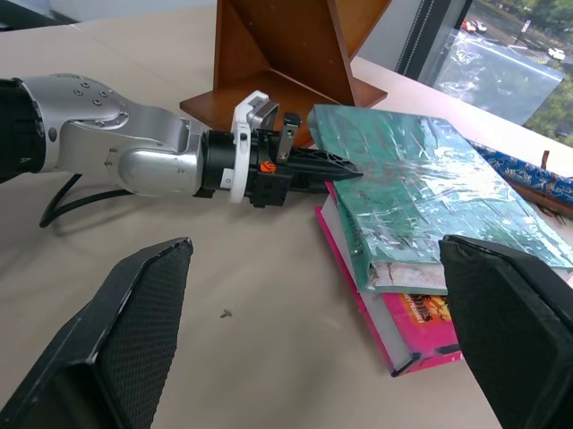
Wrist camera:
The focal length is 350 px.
The distance from the camera to point 332,348 is 24.5 centimeters.
Measured from the camera, the farther of point 101,322 and point 120,130 is point 120,130.
The camera sees point 269,204 at a depth of 28.8 centimeters.
In camera coordinates, point 129,54 has a depth of 51.3 centimeters.
Point 135,137 appears at a camera distance of 22.8 centimeters.
Seen from the camera, point 376,358 lies at a depth of 24.4 centimeters.
